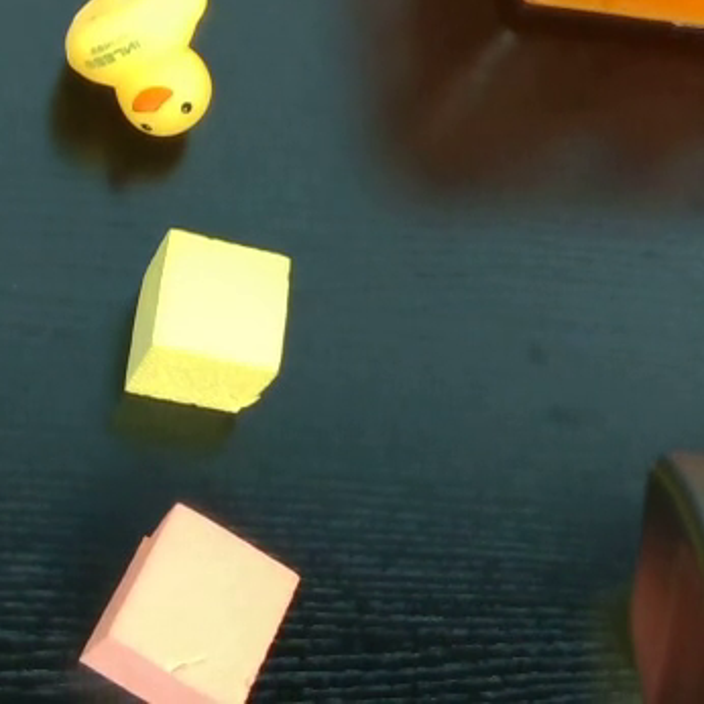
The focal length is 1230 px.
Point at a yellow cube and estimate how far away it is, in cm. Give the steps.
Position in the image: (212, 306)
Edges: (195, 404), (227, 242)
Size in the image = sqrt((227 - 195)^2 + (404 - 242)^2) = 165 px
Physical size ≈ 4.8 cm
Distance = focal length * physical size / size in the image = 1230 * 4.8 / 165 = 35.8 cm
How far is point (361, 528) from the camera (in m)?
0.36
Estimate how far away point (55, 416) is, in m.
0.35
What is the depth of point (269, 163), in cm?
41.1
